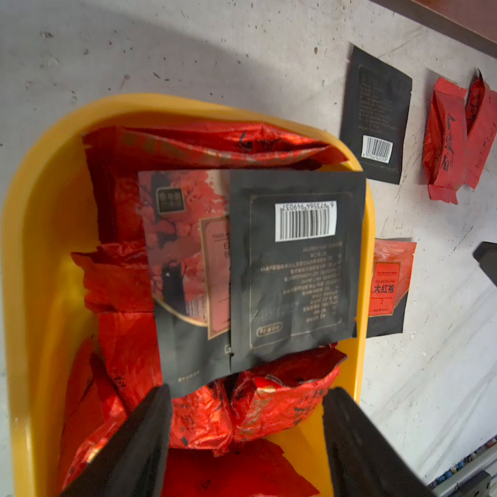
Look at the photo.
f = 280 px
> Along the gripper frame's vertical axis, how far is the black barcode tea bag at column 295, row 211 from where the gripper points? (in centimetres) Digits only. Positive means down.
-4.2
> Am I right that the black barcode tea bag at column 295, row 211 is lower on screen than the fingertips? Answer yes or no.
No
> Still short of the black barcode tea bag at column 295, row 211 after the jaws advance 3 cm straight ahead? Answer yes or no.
Yes
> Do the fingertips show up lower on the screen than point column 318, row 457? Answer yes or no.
No
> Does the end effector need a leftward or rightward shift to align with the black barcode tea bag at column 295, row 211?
right
